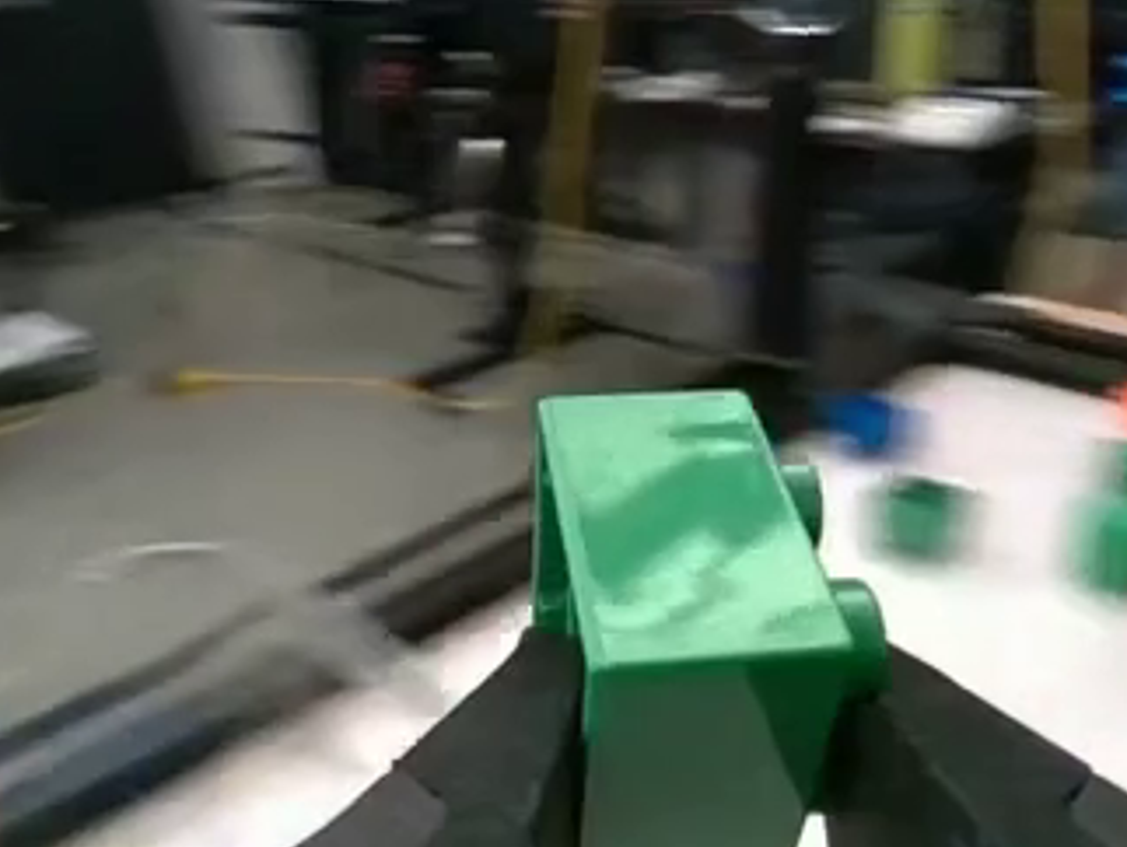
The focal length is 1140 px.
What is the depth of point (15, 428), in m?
2.69
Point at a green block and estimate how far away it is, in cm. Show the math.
Position in the image: (680, 656)
Endpoints: (583, 654), (847, 621)
Apparent span = √((847 − 583)² + (654 − 621)²) = 266 px
True span ≈ 2.2 cm
Distance = focal length × true span ÷ apparent span = 1140 × 2.2 ÷ 266 = 9.4 cm
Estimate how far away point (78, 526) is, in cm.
223.5
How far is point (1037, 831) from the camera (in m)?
0.07
